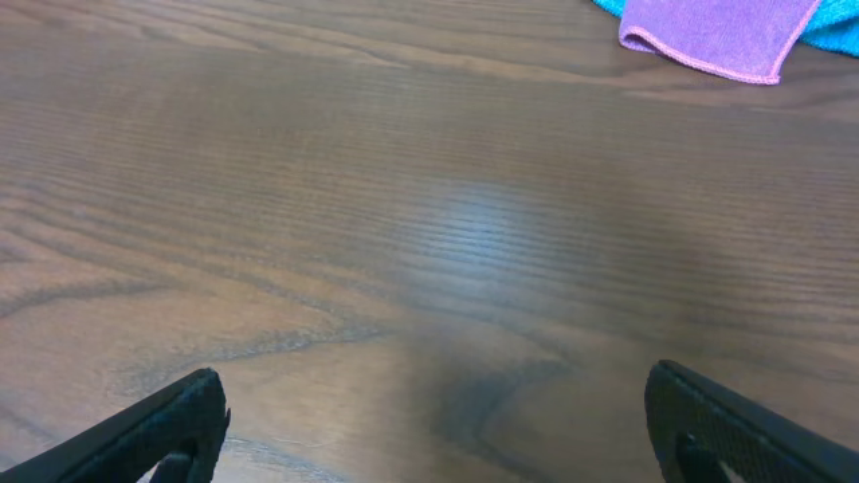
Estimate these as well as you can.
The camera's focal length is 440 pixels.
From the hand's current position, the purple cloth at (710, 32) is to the right.
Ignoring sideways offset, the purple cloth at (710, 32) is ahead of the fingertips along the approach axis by 9.2 in.
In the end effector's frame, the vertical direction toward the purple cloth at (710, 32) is up.
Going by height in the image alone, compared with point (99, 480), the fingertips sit higher.
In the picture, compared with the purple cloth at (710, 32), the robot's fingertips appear lower.
